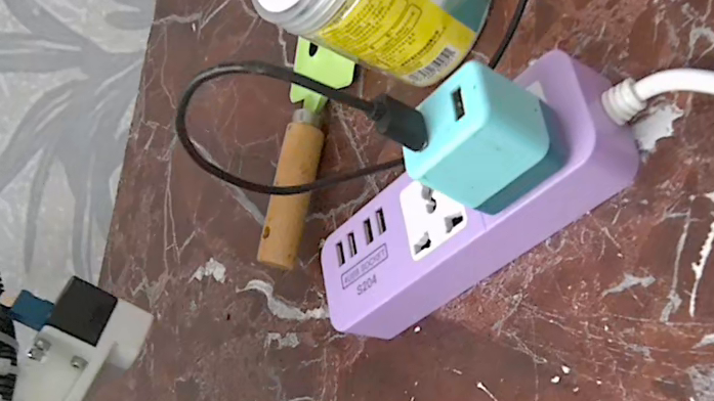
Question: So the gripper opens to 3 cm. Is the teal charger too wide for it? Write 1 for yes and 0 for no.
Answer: 1

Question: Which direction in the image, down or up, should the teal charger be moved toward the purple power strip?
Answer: down

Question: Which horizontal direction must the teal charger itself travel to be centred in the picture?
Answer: left

